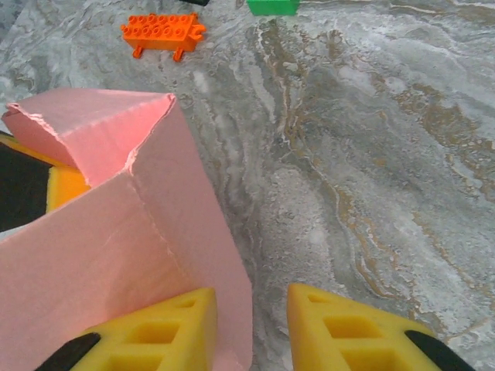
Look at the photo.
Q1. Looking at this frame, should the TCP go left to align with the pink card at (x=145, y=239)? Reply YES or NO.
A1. YES.

